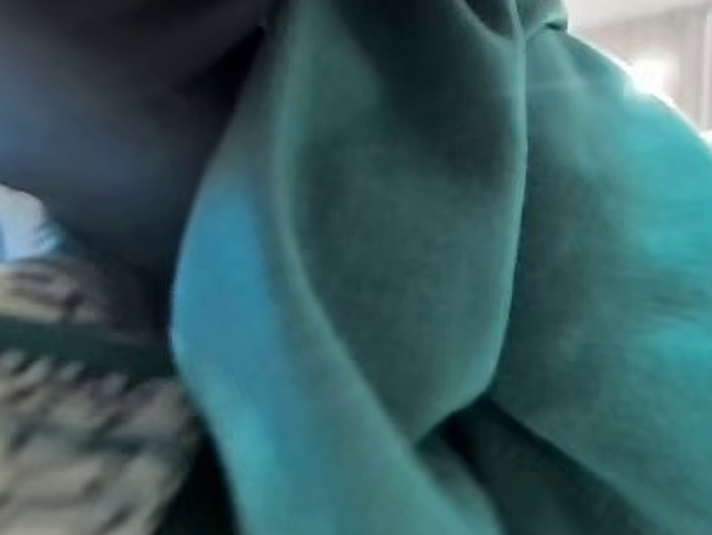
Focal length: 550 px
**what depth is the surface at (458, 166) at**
Around 6.7 centimetres

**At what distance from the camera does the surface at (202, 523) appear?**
Around 6.2 centimetres

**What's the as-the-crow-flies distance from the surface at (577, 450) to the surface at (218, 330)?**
Around 4.6 centimetres

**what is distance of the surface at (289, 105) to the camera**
Around 6.2 centimetres

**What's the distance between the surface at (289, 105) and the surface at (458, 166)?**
Around 2.2 centimetres

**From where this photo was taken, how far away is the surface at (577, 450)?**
Around 6.9 centimetres

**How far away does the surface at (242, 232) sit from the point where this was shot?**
Around 6.1 centimetres

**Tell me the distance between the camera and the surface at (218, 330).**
Around 6.2 centimetres

